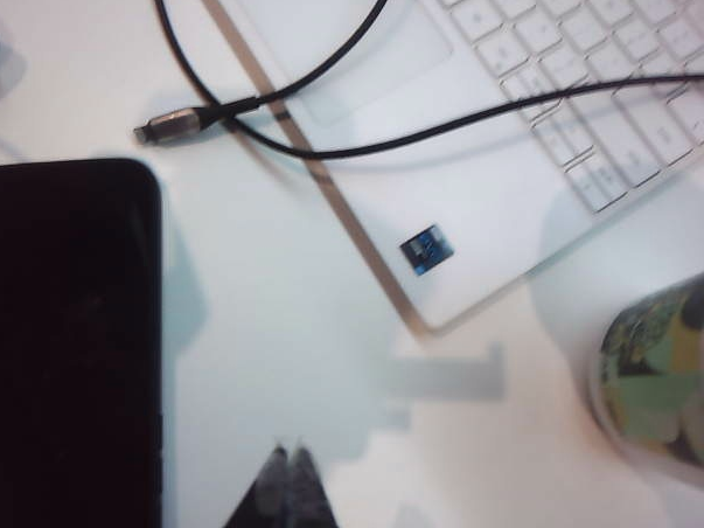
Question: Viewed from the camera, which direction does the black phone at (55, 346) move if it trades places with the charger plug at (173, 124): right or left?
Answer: right

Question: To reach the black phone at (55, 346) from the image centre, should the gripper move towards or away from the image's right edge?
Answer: away from

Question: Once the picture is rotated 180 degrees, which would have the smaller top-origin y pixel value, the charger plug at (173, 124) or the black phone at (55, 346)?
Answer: the black phone

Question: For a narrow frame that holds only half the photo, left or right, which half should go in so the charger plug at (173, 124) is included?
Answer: left

